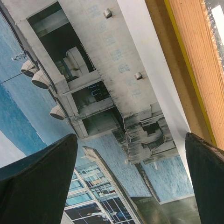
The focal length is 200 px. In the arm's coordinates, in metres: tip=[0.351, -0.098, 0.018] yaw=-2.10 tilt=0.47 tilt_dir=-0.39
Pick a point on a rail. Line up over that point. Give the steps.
Rail: pixel (207, 70)
Going straight down, the gripper lands at: (130, 134)
Gap right in the image: about 0.049 m
Gap up in the image: about 0.051 m
Image right, in the arm's axes = (cos(yaw), sin(yaw)) = (cos(-2.10), sin(-2.10)) = (-0.505, -0.863)
Image up, in the arm's axes = (-sin(yaw), cos(yaw)) = (0.863, -0.505)
Move = gap right * image right + gap up * image up = 0.049 * (-0.505, -0.863) + 0.051 * (0.863, -0.505) = (0.019, -0.068) m
New position = tip + move = (0.351, -0.098) + (0.019, -0.068) = (0.370, -0.166) m
Distance to move = sqrt(0.019^2 + (-0.068)^2) = 0.071 m
Lined up before the move (within 0.02 m)? 0.071 >= 0.02, so no
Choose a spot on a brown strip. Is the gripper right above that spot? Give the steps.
Brown strip: pixel (175, 57)
Going straight down, the gripper lands at: (130, 134)
Gap right in the image: about 0.029 m
Gap up in the image: about 0.057 m
Image right, in the arm's axes = (cos(yaw), sin(yaw)) = (cos(-2.10), sin(-2.10)) = (-0.505, -0.863)
Image up, in the arm's axes = (-sin(yaw), cos(yaw)) = (0.863, -0.505)
Move = gap right * image right + gap up * image up = 0.029 * (-0.505, -0.863) + 0.057 * (0.863, -0.505) = (0.035, -0.054) m
New position = tip + move = (0.351, -0.098) + (0.035, -0.054) = (0.386, -0.152) m
Distance to move = sqrt(0.035^2 + (-0.054)^2) = 0.064 m
Lined up (within 0.02 m)? 0.064 >= 0.02, so no
